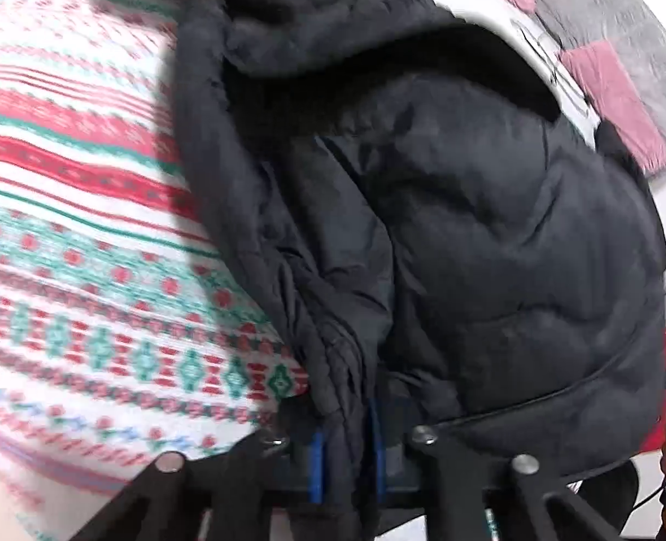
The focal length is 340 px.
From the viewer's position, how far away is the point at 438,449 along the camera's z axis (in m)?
0.07

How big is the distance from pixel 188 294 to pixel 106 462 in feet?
0.23

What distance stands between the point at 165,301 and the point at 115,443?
5.6 cm

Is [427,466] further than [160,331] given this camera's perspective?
No

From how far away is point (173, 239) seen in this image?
12.0 cm

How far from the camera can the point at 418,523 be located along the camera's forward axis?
0.12 m

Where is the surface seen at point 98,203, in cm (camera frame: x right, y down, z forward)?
(-9.5, -2.9, 10.9)

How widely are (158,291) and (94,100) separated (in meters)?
0.11

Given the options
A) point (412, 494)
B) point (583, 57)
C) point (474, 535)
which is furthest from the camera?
point (583, 57)

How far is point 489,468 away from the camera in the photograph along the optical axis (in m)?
0.06

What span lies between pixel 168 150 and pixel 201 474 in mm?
127

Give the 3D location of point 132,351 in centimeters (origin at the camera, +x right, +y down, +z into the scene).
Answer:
(-7.1, 2.7, 10.1)

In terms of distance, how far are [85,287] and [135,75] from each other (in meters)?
0.11

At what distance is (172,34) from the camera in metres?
0.15

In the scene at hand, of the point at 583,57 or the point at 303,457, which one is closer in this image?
the point at 303,457

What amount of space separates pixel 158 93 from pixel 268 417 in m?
0.16

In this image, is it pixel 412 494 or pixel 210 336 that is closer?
pixel 412 494

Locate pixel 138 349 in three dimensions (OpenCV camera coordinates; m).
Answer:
(-0.069, 0.027, 0.102)

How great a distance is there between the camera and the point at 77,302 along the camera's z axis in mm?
96

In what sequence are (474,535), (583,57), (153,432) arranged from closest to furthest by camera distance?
(474,535)
(153,432)
(583,57)

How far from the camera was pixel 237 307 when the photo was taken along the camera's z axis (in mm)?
124

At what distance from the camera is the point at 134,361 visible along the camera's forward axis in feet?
0.33

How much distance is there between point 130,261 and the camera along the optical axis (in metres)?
0.11
